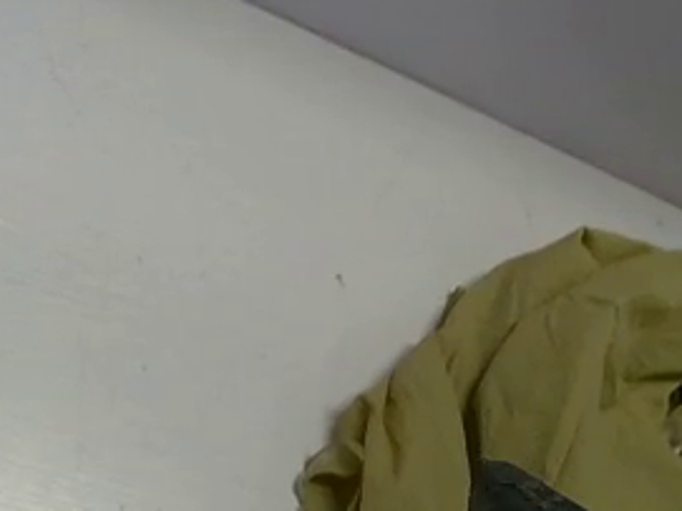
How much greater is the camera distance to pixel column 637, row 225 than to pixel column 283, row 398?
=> ~22.7 cm
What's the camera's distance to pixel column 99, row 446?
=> ~45.8 cm
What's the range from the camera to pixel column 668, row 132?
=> ~71.5 cm
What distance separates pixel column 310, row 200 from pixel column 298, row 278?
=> ~5.4 cm
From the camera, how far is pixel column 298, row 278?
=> ~56.6 cm
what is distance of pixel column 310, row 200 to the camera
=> ~59.5 cm
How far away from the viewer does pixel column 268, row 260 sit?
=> ~56.0 cm
